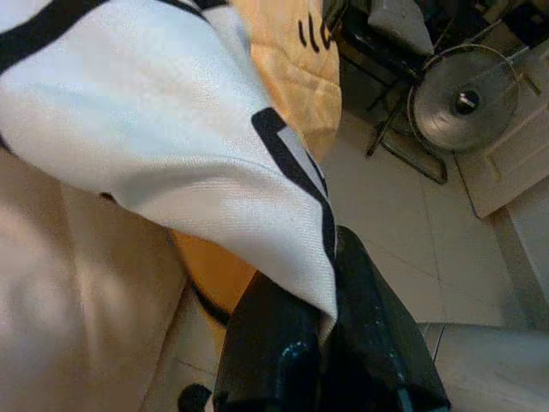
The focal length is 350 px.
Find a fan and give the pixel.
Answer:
(463,98)

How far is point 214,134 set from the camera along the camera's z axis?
2.60 inches

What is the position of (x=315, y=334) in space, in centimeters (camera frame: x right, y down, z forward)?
(0.6, 2.1, 5.9)

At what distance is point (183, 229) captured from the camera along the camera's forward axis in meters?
0.07

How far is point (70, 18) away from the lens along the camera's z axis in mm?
73

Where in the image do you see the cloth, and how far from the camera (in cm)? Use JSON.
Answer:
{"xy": [171, 130], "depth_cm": 6.7}

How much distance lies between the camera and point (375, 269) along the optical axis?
0.07m

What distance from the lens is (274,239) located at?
6.1 cm

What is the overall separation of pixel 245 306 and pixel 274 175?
2.5 centimetres

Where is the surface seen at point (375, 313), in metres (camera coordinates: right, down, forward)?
(0.017, 0.018, 0.061)

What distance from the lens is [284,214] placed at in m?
0.06

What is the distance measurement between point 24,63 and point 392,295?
0.09 metres

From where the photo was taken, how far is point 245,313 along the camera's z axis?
2.48 inches

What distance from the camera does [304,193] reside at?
64mm

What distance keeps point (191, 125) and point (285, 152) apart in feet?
0.06
